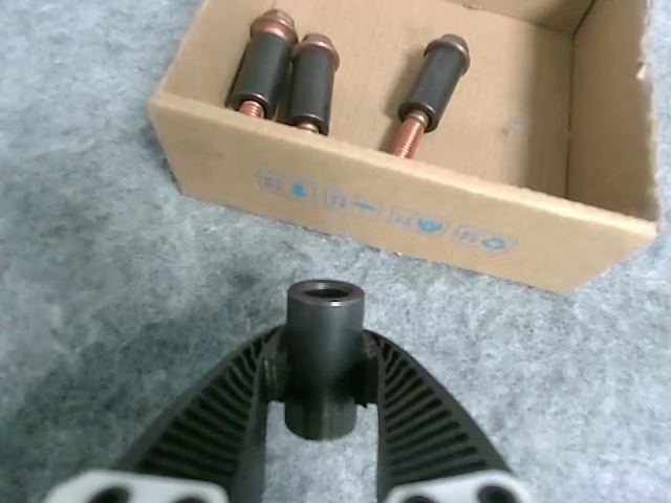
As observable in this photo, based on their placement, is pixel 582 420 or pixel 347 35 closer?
pixel 582 420

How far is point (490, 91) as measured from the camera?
0.22 meters

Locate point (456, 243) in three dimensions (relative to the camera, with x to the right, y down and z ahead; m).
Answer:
(0.037, -0.003, 0.161)

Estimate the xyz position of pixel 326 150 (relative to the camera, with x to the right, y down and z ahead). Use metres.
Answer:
(-0.006, -0.029, 0.133)

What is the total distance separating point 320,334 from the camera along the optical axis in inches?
4.43

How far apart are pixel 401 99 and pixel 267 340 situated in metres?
0.14

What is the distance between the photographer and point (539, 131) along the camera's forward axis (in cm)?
21.0

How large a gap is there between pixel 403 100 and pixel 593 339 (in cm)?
12.4

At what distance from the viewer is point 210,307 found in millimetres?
162

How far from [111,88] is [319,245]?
0.365ft

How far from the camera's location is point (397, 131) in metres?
0.19

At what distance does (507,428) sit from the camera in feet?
0.51

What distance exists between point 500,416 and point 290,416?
0.08 m

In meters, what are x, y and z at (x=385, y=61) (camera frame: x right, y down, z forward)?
(0.017, -0.088, 0.219)

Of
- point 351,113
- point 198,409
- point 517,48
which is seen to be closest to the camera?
point 198,409

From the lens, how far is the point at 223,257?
170mm

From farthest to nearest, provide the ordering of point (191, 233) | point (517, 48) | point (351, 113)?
point (517, 48)
point (351, 113)
point (191, 233)

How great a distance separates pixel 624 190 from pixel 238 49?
6.15 inches

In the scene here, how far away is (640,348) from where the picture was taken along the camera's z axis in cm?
17.1

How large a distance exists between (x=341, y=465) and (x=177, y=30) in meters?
0.20

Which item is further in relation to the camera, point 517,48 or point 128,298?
point 517,48

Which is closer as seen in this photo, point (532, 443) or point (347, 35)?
point (532, 443)

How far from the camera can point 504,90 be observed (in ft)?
0.72
